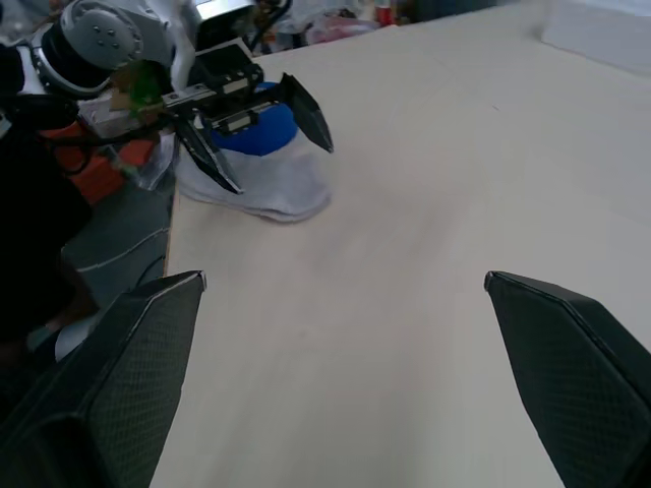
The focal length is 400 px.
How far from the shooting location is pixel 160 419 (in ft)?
0.243

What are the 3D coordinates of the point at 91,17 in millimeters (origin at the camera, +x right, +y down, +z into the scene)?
(-171, -165, 286)

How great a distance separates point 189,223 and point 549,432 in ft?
1.196

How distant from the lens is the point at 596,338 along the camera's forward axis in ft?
0.210

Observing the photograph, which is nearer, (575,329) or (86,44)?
(575,329)

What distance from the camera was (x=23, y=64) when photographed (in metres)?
0.319

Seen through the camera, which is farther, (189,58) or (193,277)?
(189,58)

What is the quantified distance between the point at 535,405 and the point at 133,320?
81 millimetres

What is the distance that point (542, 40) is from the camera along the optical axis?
56.5 centimetres

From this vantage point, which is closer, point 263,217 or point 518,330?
point 518,330

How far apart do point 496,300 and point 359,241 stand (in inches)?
8.91

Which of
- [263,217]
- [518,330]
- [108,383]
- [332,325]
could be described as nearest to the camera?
[108,383]

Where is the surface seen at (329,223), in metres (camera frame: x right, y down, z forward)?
(0.005, -0.016, 0.351)

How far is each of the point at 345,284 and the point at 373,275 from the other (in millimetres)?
22

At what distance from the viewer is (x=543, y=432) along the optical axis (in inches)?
3.06

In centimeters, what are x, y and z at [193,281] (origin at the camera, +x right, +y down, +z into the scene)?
(-3.2, 1.0, 9.6)

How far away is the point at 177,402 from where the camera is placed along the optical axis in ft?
0.275

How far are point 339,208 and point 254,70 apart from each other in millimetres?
139

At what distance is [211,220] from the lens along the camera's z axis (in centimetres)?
38.9

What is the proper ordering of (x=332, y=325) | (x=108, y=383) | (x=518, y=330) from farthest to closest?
(x=332, y=325) → (x=518, y=330) → (x=108, y=383)

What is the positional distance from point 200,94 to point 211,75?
0.014 meters

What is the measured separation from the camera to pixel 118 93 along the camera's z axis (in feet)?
1.133

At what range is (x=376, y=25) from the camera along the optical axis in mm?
1020
